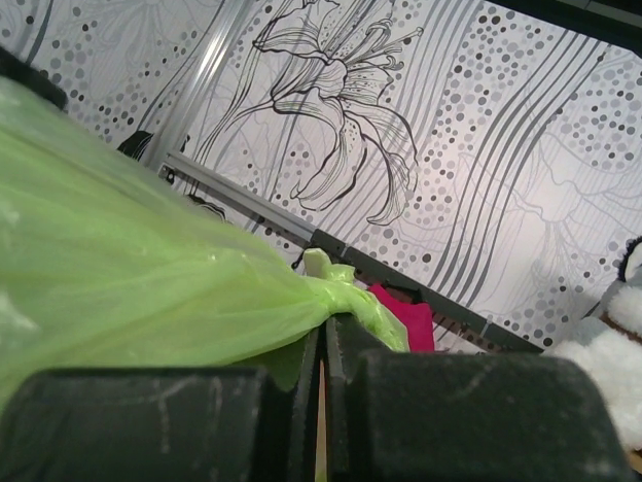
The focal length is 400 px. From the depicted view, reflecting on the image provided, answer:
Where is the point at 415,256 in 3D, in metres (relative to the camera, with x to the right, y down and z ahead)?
(0.167, 0.028, 0.710)

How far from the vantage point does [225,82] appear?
0.825 m

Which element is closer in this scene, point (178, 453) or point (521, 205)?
point (178, 453)

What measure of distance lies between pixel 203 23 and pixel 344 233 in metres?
0.492

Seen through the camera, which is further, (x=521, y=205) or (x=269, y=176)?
(x=269, y=176)

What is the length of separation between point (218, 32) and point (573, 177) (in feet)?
2.344

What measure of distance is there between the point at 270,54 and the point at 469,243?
21.06 inches

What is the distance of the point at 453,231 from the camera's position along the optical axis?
69.6 cm

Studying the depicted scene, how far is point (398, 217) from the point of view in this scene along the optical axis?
0.721 metres

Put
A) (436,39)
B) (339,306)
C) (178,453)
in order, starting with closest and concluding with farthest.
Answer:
1. (178,453)
2. (339,306)
3. (436,39)

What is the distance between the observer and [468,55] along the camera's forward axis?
27.84 inches

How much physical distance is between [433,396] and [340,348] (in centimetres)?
5.7

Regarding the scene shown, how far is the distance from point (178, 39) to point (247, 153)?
241mm

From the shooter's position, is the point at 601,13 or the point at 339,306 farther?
the point at 601,13

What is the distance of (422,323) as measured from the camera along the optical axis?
0.573m

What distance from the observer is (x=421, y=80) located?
726 mm

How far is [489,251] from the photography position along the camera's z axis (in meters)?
0.679

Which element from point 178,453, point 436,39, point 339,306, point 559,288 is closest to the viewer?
point 178,453

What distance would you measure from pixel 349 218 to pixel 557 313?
0.382 m

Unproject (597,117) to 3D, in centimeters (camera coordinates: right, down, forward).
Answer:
(45.2, -20.1, 64.9)

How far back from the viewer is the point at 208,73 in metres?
0.821

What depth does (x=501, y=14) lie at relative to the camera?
698mm

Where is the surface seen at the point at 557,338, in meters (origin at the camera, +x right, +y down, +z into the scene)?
(0.384, 0.158, 0.643)
